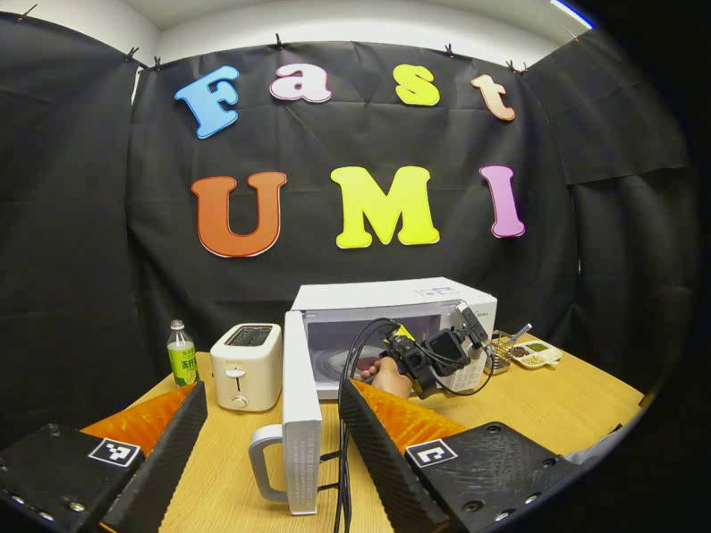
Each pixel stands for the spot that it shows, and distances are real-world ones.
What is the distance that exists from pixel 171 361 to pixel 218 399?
147mm

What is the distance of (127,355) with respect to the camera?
0.702 m

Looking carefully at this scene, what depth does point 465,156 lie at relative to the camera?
0.985m

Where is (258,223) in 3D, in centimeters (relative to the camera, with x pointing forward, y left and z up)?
(87.7, 31.2, 16.1)

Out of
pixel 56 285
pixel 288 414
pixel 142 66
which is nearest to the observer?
pixel 288 414

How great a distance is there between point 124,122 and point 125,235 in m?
0.495

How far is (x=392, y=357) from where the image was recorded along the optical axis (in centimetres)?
43.7

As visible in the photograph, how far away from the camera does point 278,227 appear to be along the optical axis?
890 millimetres

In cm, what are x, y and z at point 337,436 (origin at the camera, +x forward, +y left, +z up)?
(43.1, 1.0, -34.5)

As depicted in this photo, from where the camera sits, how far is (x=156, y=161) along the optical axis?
767 mm

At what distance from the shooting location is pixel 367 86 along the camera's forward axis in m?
0.911

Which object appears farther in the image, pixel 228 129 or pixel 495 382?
pixel 228 129

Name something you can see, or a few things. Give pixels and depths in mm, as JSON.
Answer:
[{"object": "green bottle", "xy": [180, 359], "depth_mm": 505}, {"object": "white toaster", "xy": [248, 367], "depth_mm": 479}, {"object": "white microwave", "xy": [393, 300], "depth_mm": 573}]

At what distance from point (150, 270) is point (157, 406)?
3.084 feet

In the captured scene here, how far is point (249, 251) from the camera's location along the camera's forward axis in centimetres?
87.6

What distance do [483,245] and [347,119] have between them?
713 millimetres

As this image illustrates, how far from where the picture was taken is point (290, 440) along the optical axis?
0.177 metres

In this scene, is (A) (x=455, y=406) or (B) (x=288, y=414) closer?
(B) (x=288, y=414)
